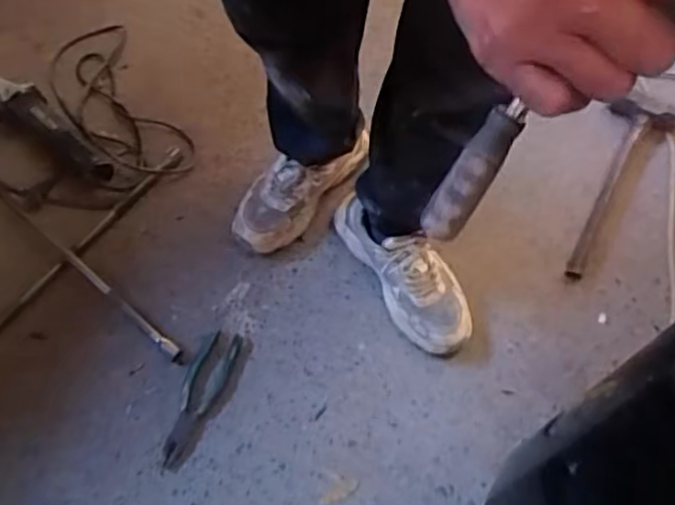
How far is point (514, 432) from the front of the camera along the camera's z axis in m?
0.941

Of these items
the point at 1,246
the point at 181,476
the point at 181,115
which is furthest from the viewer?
the point at 181,115

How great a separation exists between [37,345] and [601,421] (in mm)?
843

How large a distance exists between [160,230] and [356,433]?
0.449 meters

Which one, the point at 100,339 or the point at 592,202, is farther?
the point at 592,202

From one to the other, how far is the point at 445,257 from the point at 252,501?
46.1cm

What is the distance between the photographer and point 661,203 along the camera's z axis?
1.098m

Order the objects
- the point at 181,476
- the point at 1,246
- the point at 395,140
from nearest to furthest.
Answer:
the point at 395,140 < the point at 181,476 < the point at 1,246

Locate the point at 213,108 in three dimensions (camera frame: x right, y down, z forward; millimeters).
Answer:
(-222, -257, 1165)

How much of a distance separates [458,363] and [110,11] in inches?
36.10

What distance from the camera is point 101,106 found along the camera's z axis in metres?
1.154

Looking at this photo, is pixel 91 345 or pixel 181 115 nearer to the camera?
pixel 91 345

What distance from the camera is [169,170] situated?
1.104 m

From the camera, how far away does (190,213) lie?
1.080 metres

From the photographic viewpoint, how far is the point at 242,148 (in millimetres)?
1129

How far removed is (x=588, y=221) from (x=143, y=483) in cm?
78.8

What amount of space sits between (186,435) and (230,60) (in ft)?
2.189

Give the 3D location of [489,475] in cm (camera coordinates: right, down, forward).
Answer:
(20.7, 30.5, 92.0)

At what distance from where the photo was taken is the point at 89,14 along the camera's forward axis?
1.239 meters

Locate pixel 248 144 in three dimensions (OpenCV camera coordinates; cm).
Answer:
(-15.4, -18.8, 113.5)

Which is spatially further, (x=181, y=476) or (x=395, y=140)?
(x=181, y=476)

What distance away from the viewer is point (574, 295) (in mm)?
1031

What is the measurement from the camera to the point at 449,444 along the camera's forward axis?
37.00 inches
